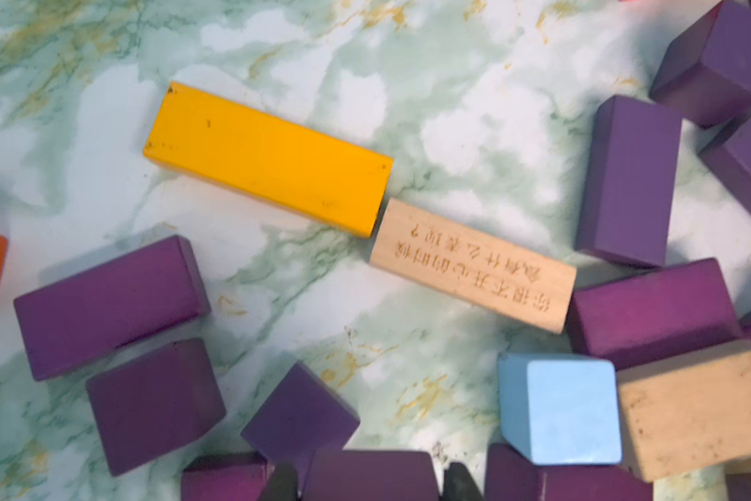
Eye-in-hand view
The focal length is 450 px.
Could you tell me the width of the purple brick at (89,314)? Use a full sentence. The real width of the purple brick at (89,314) is roughly 1 inch.
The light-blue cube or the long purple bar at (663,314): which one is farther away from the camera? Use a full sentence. As for the light-blue cube and the long purple bar at (663,314), the farther away is the long purple bar.
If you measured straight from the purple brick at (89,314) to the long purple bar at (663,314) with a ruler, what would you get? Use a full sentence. As the crow flies, the purple brick at (89,314) to the long purple bar at (663,314) is 8 inches.
